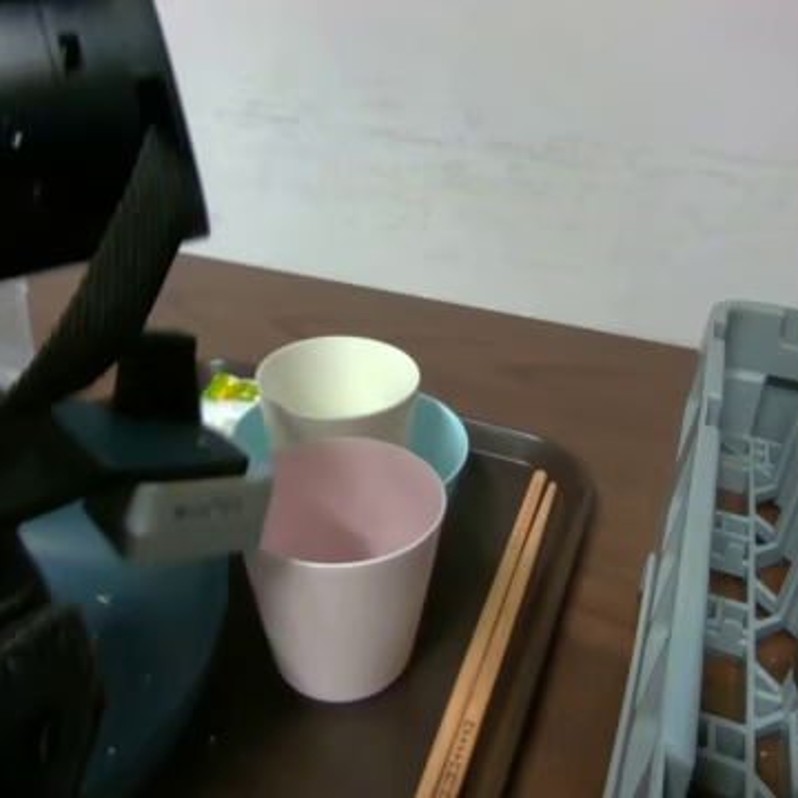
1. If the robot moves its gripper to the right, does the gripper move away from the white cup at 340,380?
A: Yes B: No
A
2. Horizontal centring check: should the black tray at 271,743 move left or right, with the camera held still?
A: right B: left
A
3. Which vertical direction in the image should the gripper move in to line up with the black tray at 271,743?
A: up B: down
B
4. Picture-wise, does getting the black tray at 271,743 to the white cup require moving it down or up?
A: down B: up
B
